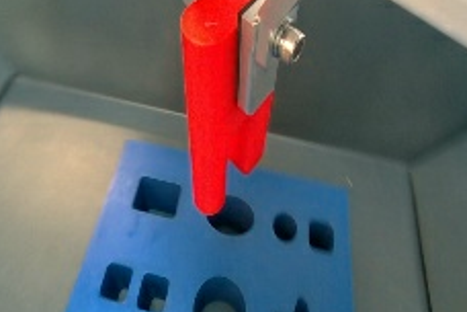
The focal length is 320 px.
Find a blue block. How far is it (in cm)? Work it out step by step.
Location: (168, 302)
Edge pixels: (80, 271), (351, 271)
Size in the image = 351 - 80 = 271 px
True size: about 23.4 cm
Depth = focal length * true size / size in the image = 320 * 23.4 / 271 = 27.6 cm
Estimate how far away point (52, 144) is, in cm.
39.9
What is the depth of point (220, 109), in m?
0.142
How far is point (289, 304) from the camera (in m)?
0.264
